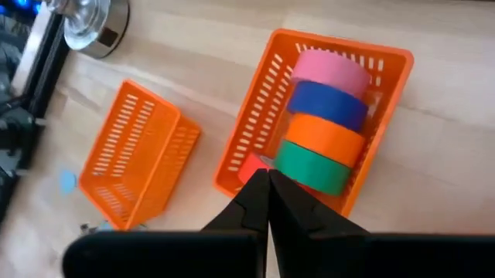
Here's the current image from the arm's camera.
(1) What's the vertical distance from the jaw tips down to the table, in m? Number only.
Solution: 0.143
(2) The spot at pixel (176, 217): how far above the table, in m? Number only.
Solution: 0.000
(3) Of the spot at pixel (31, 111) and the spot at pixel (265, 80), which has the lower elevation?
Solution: spot at pixel (31, 111)
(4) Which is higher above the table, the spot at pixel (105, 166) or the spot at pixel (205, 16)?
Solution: spot at pixel (105, 166)
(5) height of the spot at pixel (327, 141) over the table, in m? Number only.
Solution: 0.060
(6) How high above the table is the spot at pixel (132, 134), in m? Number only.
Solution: 0.018
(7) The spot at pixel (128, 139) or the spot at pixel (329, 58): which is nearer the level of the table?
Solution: spot at pixel (128, 139)
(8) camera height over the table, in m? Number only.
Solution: 0.247
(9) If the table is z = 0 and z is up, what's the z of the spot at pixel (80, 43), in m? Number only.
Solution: 0.034
